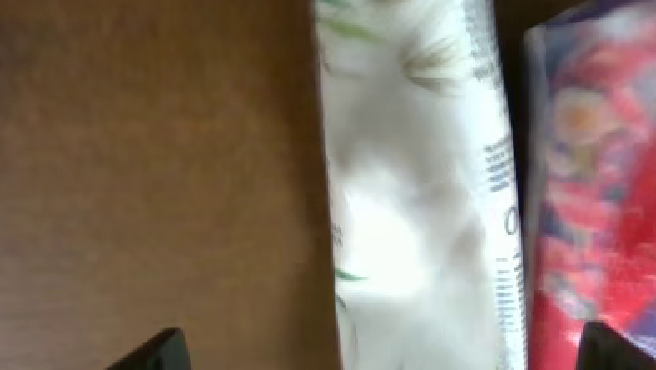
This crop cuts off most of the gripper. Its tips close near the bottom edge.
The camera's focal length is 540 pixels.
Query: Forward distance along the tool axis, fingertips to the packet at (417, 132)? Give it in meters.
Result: roughly 0.040 meters
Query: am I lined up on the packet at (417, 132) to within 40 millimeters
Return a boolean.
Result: true
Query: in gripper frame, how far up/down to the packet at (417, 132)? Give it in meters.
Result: up by 0.026 meters
